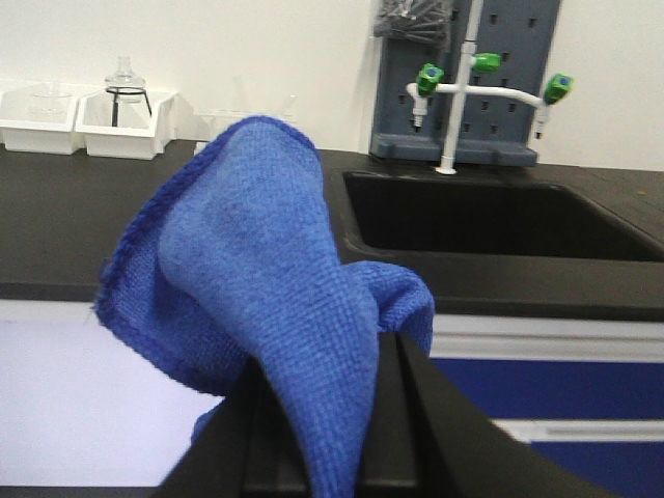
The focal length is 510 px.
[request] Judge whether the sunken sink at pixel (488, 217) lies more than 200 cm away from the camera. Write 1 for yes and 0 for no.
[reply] 0
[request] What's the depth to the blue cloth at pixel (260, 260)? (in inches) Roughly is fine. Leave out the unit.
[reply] 4
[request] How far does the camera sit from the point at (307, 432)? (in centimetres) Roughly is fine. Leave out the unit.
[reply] 8
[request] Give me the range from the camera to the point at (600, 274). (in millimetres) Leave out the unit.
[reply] 769
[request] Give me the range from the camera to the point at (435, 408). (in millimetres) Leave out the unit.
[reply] 86
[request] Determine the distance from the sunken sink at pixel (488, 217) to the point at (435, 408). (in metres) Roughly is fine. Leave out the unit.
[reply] 1.16
